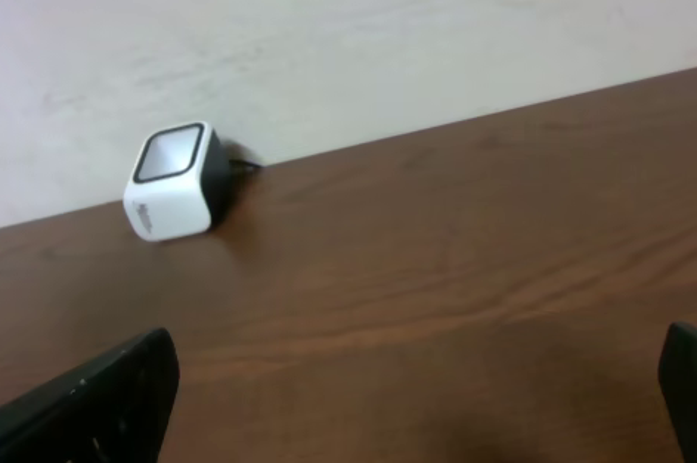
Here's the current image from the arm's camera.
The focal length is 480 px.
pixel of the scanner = (174, 185)
